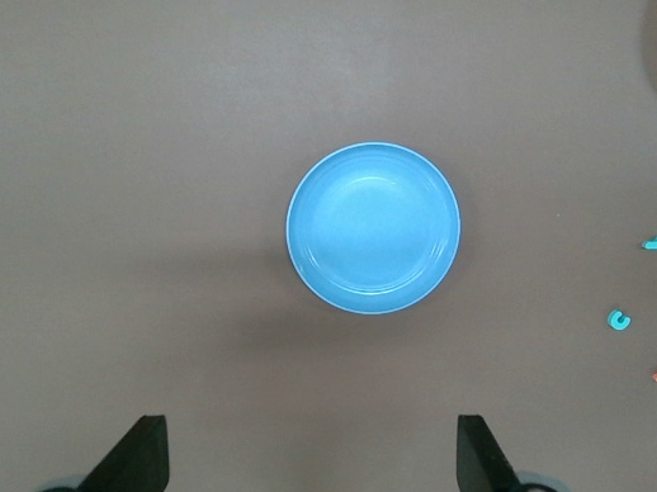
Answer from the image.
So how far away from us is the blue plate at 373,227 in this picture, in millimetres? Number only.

573

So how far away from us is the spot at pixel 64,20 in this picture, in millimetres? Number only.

526

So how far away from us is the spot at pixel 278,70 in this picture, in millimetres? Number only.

541

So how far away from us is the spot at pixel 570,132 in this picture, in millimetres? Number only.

562

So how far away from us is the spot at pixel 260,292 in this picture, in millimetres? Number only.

591

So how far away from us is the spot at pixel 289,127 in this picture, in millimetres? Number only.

554

